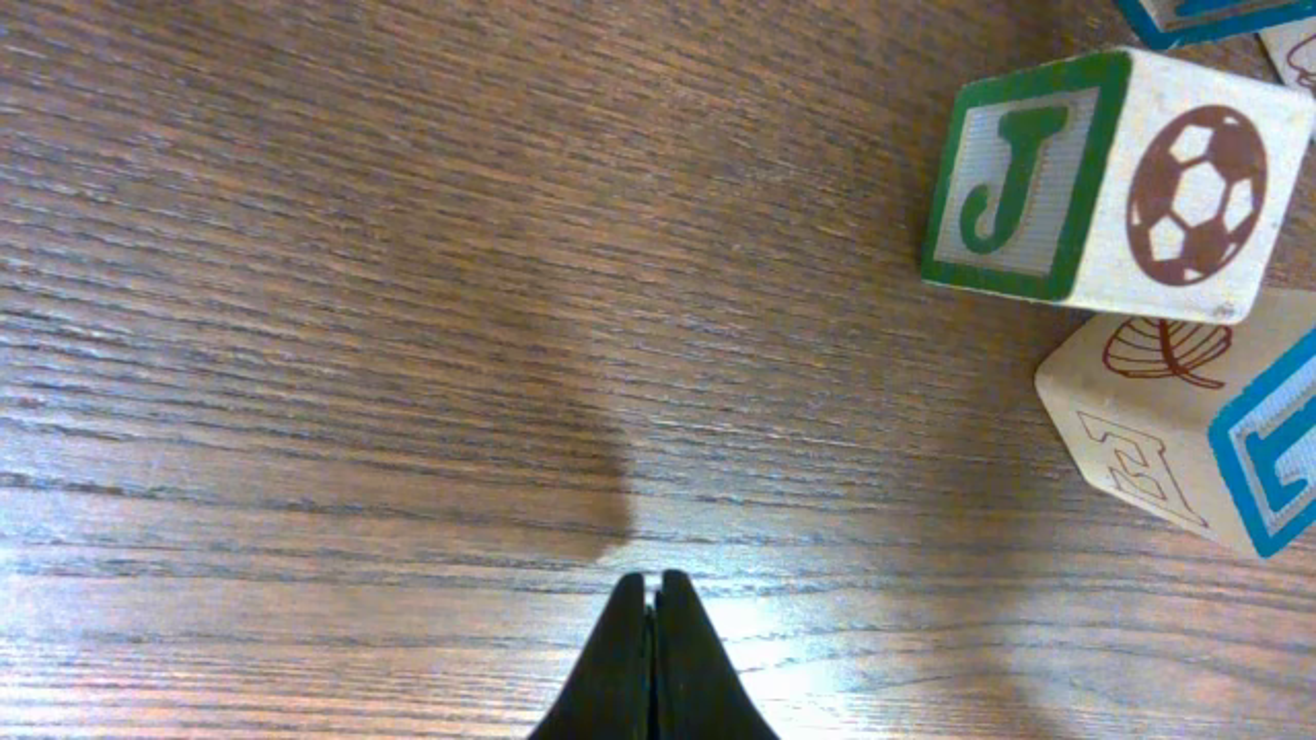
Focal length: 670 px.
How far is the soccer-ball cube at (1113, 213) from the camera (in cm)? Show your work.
True size: about 2.9 cm
Opposite edges: (1094, 306), (1146, 55)
Size in pixels = sqrt((1146 - 1094)^2 + (306 - 55)^2) = 256 px
Distance = focal length * true size / size in pixels = 670 * 2.9 / 256 = 7.6 cm
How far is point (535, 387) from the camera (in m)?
0.098
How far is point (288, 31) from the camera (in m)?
0.080
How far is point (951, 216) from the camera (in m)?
0.100
